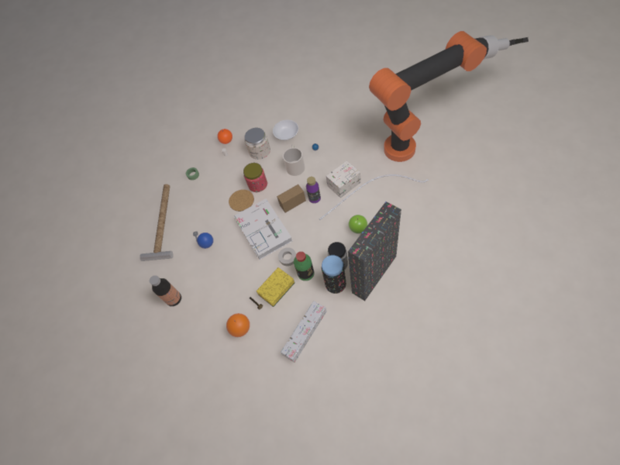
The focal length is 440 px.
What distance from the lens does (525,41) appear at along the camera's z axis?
1.535m

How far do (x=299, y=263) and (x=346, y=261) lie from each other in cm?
16.1

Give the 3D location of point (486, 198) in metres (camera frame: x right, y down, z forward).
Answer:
(0.609, -0.119, 1.533)

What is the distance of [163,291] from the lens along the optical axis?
137.5 cm

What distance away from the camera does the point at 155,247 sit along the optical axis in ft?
5.129

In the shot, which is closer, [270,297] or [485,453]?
[485,453]

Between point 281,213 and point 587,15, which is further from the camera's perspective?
point 587,15

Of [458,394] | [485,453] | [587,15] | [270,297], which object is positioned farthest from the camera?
[587,15]

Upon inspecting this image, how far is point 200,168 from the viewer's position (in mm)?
1754

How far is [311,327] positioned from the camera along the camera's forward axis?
1.338m

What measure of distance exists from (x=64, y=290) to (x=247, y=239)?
0.665 metres

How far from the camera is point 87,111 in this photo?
2.003 m

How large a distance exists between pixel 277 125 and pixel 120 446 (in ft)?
4.050

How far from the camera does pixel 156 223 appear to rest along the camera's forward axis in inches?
64.82

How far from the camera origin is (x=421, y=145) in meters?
1.681

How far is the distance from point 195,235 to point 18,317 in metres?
0.655

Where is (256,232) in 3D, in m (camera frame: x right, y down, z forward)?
(-0.184, 0.001, 1.541)

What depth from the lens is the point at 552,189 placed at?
151.9 cm

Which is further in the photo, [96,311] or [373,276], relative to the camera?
[96,311]

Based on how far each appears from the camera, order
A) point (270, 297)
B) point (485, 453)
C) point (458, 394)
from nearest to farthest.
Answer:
point (485, 453), point (458, 394), point (270, 297)

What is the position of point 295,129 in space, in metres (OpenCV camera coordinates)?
(-0.057, -0.411, 1.779)

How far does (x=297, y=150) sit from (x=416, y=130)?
432 mm

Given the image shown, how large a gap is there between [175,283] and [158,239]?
180mm
